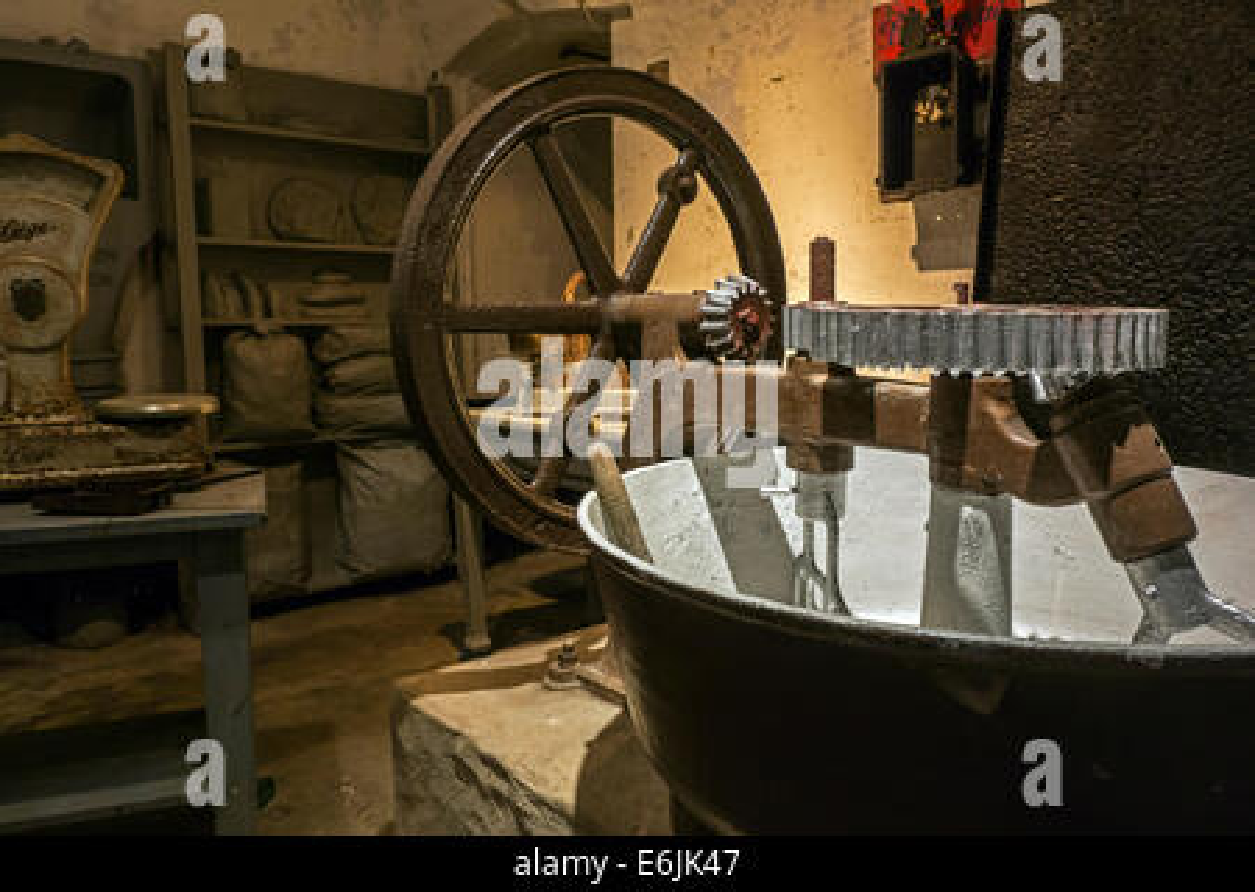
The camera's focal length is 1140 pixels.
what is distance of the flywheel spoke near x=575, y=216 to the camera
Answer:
2.05 m, roughly.
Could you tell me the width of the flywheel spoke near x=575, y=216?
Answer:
Approximately 0.05 m.
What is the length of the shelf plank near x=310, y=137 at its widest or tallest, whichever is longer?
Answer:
Around 0.98 m, longest side.
